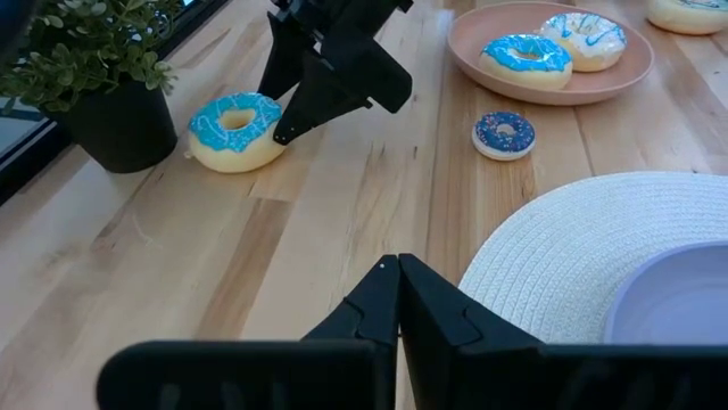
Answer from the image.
Before I do anything, I need to know how wide the tiny blue-iced donut located at (504, 134) is. I need it in mm.
Answer:
48 mm
For this image, determine the depth of the tiny white donut located at (585, 33). I need it in mm.
Answer:
352 mm
Checking: how far is the tiny white donut located at (585, 33) from the round pink plate located at (496, 21)? I need it in mm.
Answer:
103 mm
